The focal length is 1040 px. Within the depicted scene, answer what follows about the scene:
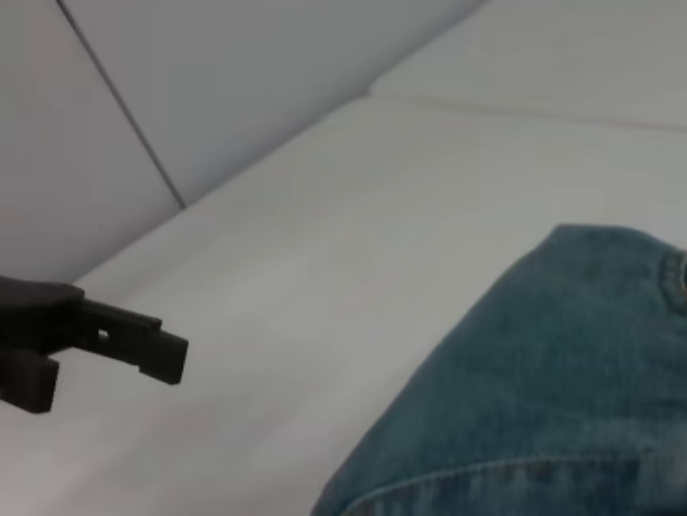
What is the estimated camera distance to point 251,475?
0.534m

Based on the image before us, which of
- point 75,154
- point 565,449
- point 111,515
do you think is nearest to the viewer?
point 565,449

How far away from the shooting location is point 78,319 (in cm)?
45.5

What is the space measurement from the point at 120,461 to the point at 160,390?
2.44 inches

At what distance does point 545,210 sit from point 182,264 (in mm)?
314

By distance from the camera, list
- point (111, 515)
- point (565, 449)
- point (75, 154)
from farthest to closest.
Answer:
point (75, 154)
point (111, 515)
point (565, 449)

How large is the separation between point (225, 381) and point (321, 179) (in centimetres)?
25.9

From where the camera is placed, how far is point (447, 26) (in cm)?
99.6

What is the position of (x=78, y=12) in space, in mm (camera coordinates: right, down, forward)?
(-208, -193, 818)

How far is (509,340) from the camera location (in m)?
0.515

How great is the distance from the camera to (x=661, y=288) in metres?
0.487

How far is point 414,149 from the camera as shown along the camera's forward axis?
0.805 meters

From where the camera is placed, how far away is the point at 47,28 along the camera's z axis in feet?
2.658

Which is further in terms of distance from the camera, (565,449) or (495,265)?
(495,265)

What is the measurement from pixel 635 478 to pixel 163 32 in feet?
1.956

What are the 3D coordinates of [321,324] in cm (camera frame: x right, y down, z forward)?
(-1.4, 4.0, 63.5)

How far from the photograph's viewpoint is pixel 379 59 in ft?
3.184

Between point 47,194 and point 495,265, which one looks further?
point 47,194

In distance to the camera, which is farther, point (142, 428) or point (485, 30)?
point (485, 30)

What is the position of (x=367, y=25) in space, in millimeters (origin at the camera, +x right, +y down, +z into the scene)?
(22, -214, 952)

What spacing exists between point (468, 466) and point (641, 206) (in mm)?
209

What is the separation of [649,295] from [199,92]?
509 mm

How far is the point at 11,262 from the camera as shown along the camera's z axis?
86.7 centimetres
